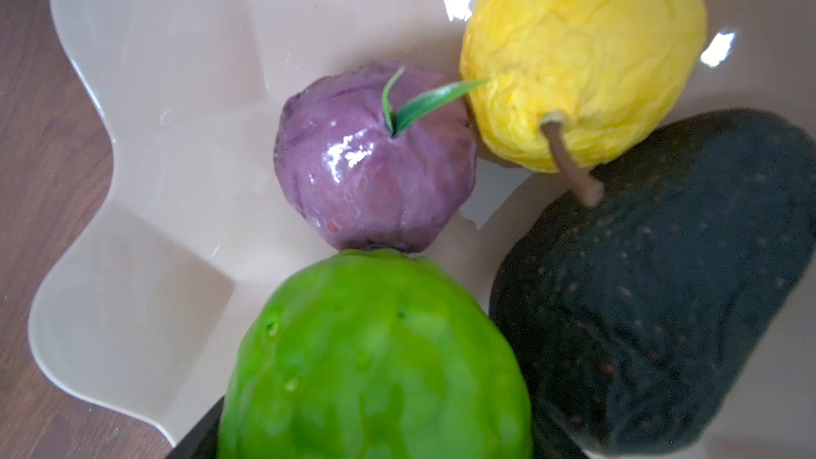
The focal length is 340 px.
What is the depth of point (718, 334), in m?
0.07
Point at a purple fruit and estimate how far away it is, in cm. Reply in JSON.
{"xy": [377, 188], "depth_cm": 8.6}
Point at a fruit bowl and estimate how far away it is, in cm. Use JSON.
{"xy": [203, 19], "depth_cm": 11.2}
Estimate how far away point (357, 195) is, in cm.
8.7
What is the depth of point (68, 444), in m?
0.20
